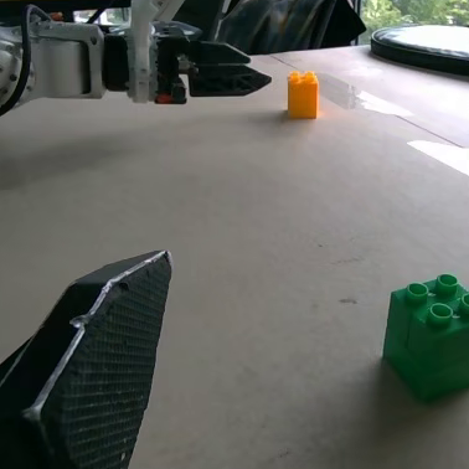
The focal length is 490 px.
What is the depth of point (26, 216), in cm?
33.4
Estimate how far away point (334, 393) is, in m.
0.208
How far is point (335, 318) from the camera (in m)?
0.247
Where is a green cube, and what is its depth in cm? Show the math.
Pixel: (441, 326)
Edge pixels: (430, 400), (448, 274)
Span in the image = √((448 - 430)² + (400 - 274)²) = 127 px
Physical span ≈ 5.2 cm
Depth = focal length × physical span / span in the image = 490 × 5.2 / 127 = 20.1 cm
